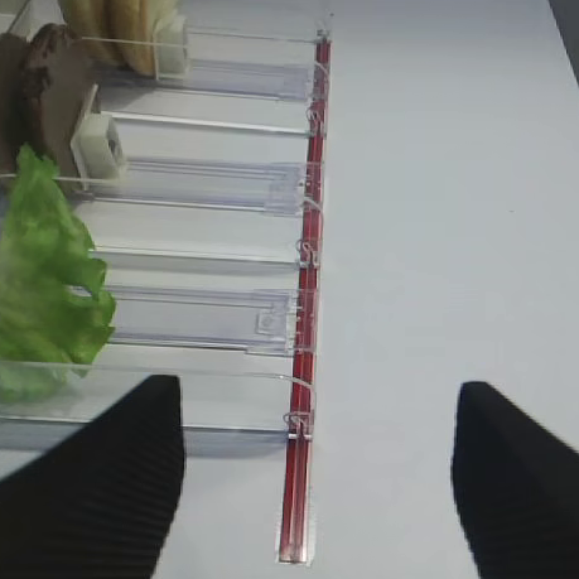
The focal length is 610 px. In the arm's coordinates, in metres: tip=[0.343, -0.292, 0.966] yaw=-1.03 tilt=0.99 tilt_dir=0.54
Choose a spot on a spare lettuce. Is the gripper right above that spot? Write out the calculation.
Spare lettuce: at (38, 289)
Where the gripper would land: (319, 575)
Gap right in the image ≈ -0.124 m
Gap up in the image ≈ 0.101 m
Image right, in the arm's axes = (cos(yaw), sin(yaw)) = (cos(-1.03), sin(-1.03)) = (0.515, -0.857)
Image up, in the arm's axes = (-sin(yaw), cos(yaw)) = (0.857, 0.515)
Move = gap right × image right + gap up × image up = -0.124 × (0.515, -0.857) + 0.101 × (0.857, 0.515) = (0.023, 0.158) m
Target = tip + move = (0.343, -0.292) + (0.023, 0.158) = (0.366, -0.134) m
Distance to move = √(0.023² + 0.158²) = 0.160 m
Lined up (within 0.02 m)? 0.160 ≥ 0.02, so no
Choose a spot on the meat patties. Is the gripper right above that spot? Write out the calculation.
Meat patties: at (28, 81)
Where the gripper would land: (319, 575)
Gap right in the image ≈ -0.149 m
Gap up in the image ≈ 0.208 m
Image right, in the arm's axes = (cos(yaw), sin(yaw)) = (cos(-1.03), sin(-1.03)) = (0.515, -0.857)
Image up, in the arm's axes = (-sin(yaw), cos(yaw)) = (0.857, 0.515)
Move = gap right × image right + gap up × image up = -0.149 × (0.515, -0.857) + 0.208 × (0.857, 0.515) = (0.102, 0.235) m
Target = tip + move = (0.343, -0.292) + (0.102, 0.235) = (0.445, -0.057) m
Distance to move = √(0.102² + 0.235²) = 0.256 m
Lined up (within 0.02 m)? 0.256 ≥ 0.02, so no
